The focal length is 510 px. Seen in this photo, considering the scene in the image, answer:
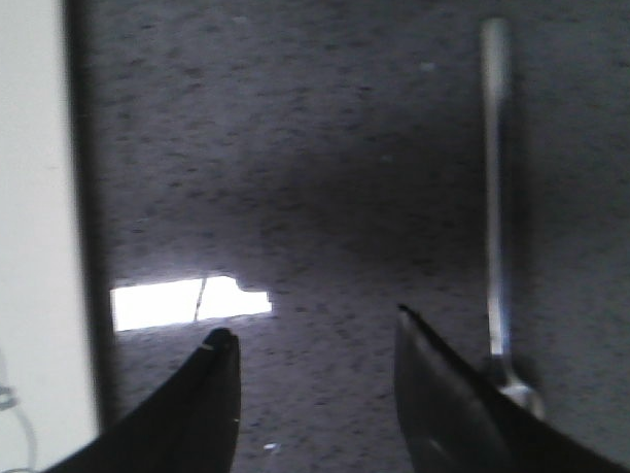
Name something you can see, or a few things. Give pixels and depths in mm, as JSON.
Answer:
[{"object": "silver spoon", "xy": [498, 238], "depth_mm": 208}]

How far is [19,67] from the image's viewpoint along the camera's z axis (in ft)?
0.616

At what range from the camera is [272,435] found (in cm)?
21.5

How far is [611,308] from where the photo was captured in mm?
215

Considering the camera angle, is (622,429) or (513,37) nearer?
(513,37)

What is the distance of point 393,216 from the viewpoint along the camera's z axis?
0.205 m

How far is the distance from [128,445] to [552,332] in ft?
0.627

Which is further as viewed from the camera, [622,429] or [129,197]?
[622,429]

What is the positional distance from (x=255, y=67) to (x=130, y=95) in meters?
0.049

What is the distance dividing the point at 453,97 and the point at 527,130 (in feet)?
0.107

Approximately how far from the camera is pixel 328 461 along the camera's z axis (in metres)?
0.218

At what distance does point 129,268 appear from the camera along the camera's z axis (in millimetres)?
202

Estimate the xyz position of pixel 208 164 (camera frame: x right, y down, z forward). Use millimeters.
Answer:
(-42, -28, 198)

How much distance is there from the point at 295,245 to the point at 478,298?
0.257 feet

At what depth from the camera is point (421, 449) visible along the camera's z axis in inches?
3.82

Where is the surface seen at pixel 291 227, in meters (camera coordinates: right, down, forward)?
(-0.009, -0.004, 0.203)

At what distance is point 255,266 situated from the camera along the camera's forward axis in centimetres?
20.5
